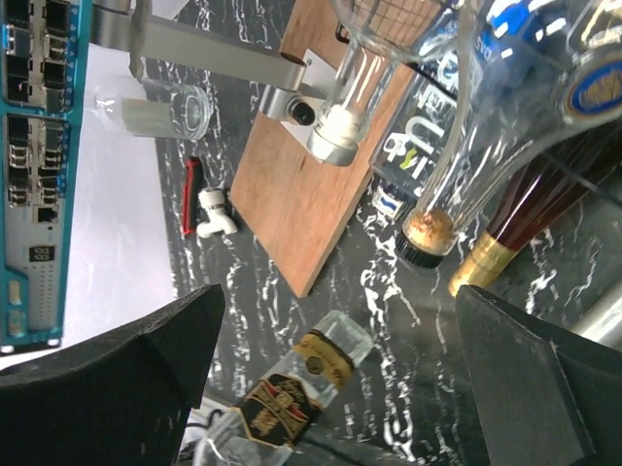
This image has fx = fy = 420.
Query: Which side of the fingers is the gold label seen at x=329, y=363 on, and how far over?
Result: left 1 centimetre
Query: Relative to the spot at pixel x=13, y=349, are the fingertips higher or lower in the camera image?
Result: higher
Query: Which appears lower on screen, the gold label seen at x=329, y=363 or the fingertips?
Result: the gold label seen at x=329, y=363
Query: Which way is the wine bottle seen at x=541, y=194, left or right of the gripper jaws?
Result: right
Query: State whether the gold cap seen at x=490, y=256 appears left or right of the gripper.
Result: right
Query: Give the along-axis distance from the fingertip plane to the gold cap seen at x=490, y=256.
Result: 11 centimetres
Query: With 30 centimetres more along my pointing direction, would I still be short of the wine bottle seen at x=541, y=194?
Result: no
